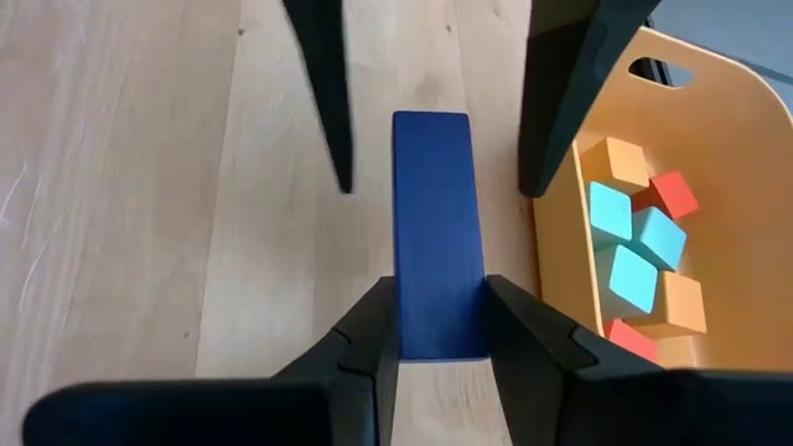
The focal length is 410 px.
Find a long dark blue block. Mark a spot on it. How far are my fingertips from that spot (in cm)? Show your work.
Where the fingertips would meet: at (437, 294), depth ≈ 10.9 cm
Long dark blue block: at (439, 264), depth ≈ 10.9 cm
Ahead = object depth − fingertip depth = 10.9 − 10.9 = 0.0 cm
Right of the fingertips ≈ 0.0 cm
Down from the fingertips ≈ -0.8 cm
Straight-line distance = √(ahead² + right² + down²) = √(0.0² + 0.0² + (-0.8)²) = 0.8 cm
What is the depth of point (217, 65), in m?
0.210
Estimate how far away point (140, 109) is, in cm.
18.8
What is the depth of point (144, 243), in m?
0.171
